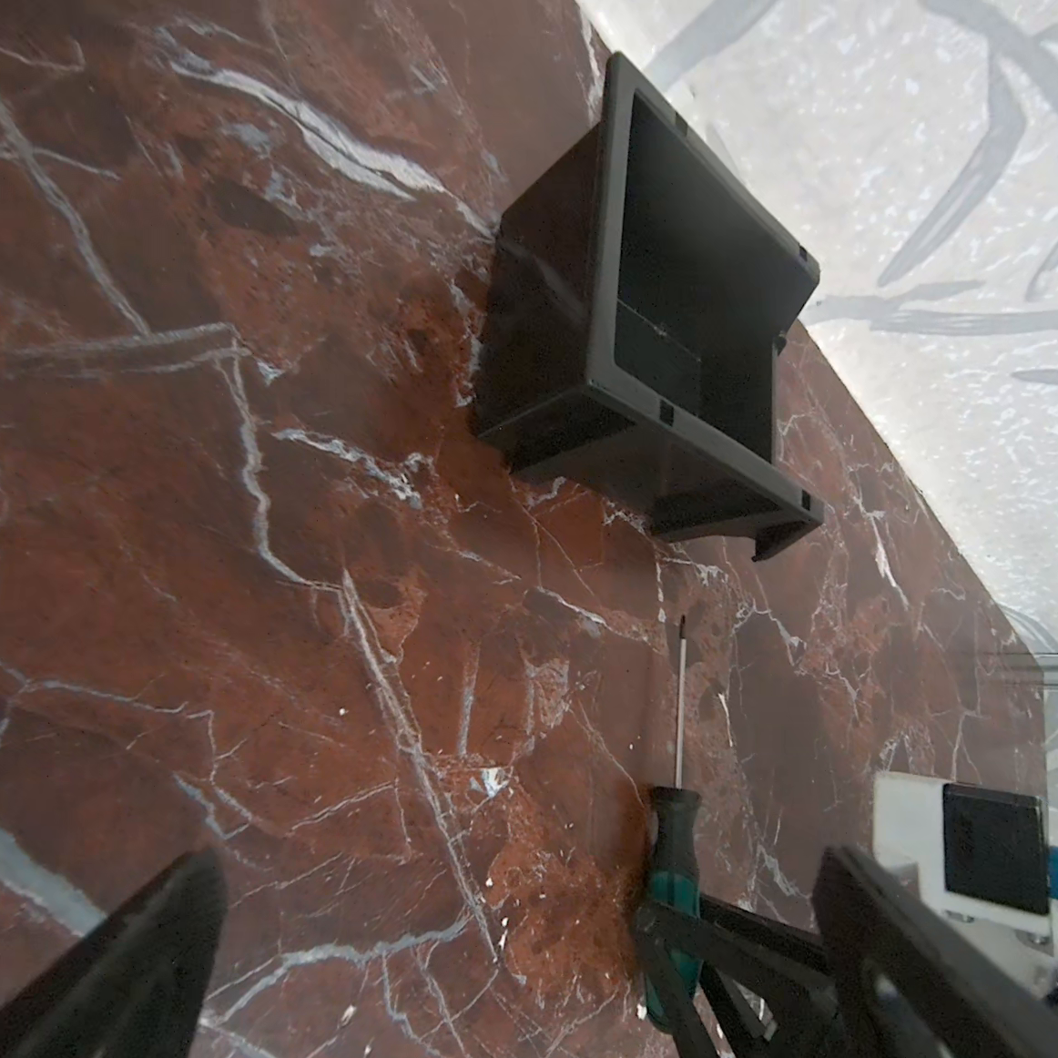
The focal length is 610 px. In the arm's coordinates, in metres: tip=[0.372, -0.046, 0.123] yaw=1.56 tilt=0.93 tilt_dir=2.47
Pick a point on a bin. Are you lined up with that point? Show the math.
Bin: pixel (536, 308)
Going straight down, the gripper lands at: (265, 797)
Gap right in the picture ~ 0.068 m
Gap up in the picture ~ 0.155 m
Picture right, in the arm's axes = (cos(yaw), sin(yaw)) = (cos(1.56), sin(1.56)) = (0.011, 1.000)
Picture up, in the arm's axes = (-sin(yaw), cos(yaw)) = (-1.000, 0.011)
Move = gap right * picture right + gap up * picture up = 0.068 * (0.011, 1.000) + 0.155 * (-1.000, 0.011) = (-0.154, 0.070) m
New position = tip + move = (0.372, -0.046) + (-0.154, 0.070) = (0.218, 0.024) m
Length of the move = sqrt((-0.154)**2 + 0.070**2) = 0.169 m
Lined up (within 0.02 m)? 0.169 >= 0.02, so no
